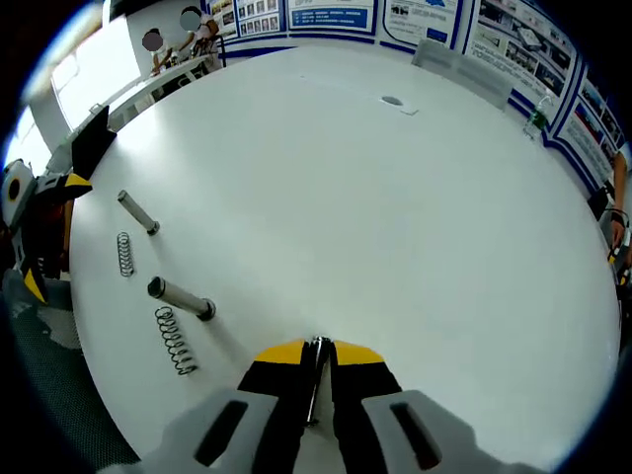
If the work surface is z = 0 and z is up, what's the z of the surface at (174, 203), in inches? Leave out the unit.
0.0
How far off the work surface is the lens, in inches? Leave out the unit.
5.4
